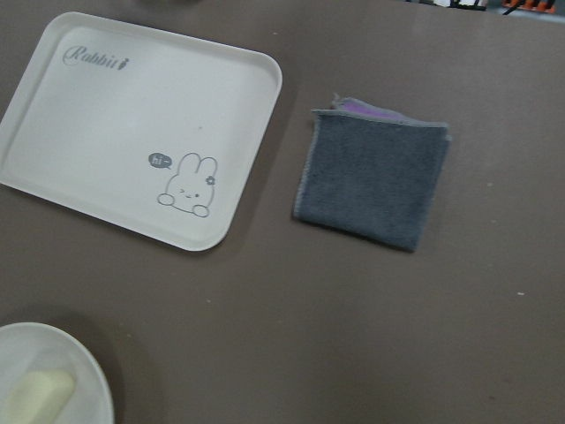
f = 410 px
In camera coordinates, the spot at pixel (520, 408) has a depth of 0.342 meters.
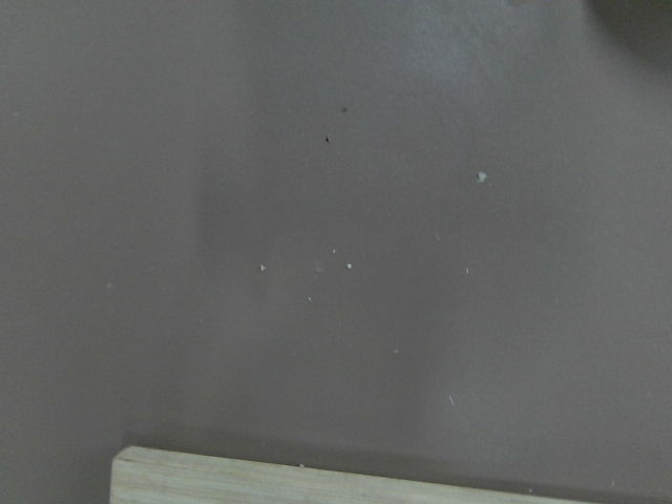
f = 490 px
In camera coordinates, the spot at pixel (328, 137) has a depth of 0.282 meters.
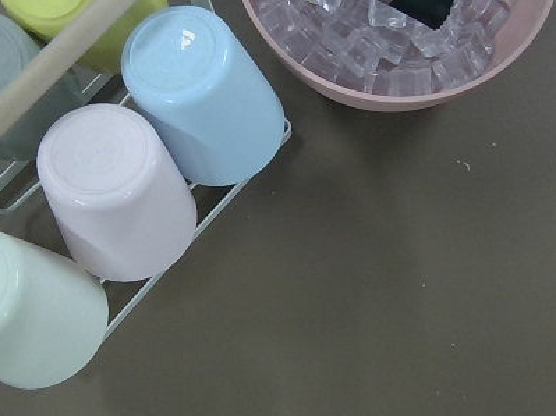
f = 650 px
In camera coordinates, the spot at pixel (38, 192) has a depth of 0.467 meters.
